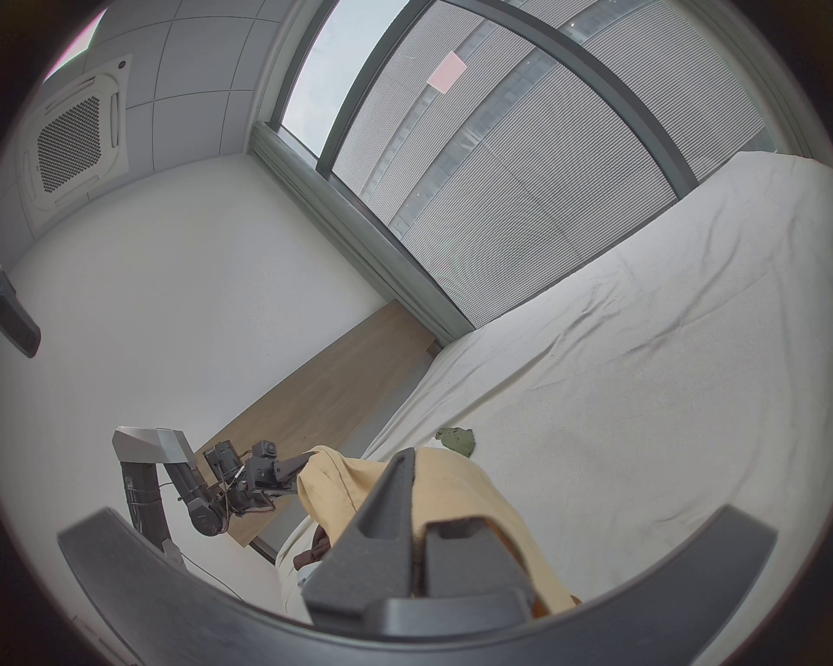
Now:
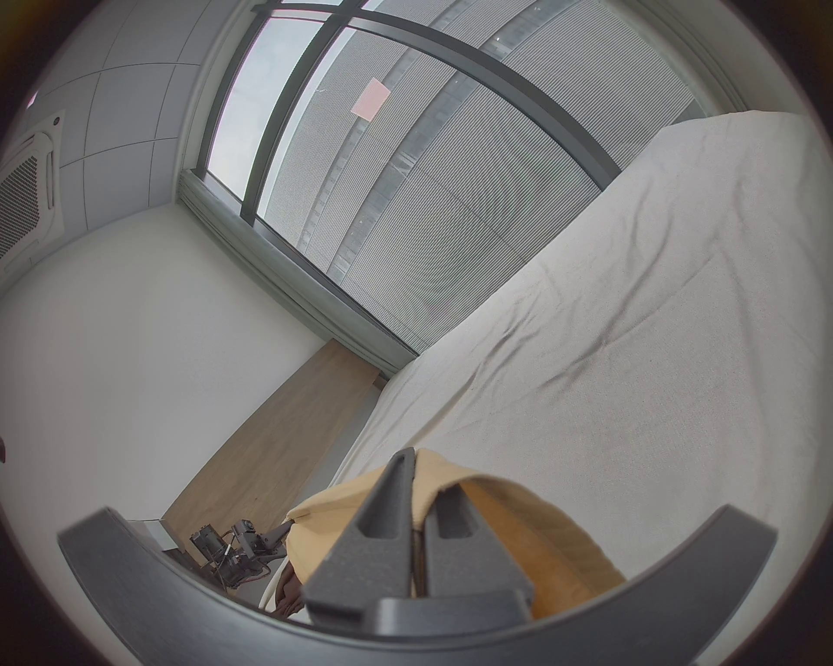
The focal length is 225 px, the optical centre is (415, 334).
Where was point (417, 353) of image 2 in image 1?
[475, 325]
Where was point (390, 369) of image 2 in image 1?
[446, 337]
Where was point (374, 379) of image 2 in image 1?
[429, 344]
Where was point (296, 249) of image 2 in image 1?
[369, 209]
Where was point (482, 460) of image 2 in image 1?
[568, 411]
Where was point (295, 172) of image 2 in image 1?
[378, 134]
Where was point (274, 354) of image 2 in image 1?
[338, 306]
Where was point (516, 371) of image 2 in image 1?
[599, 342]
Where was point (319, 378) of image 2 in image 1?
[379, 334]
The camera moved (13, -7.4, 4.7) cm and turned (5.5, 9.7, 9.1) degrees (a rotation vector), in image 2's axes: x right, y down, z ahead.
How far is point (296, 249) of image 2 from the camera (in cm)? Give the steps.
Match in image 1: (369, 209)
Lens distortion: too large to triangulate
Depth by eye ≈ 136.5 cm
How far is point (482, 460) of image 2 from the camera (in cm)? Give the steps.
Match in image 1: (568, 411)
Lens distortion: too large to triangulate
Depth by eye ≈ 33.1 cm
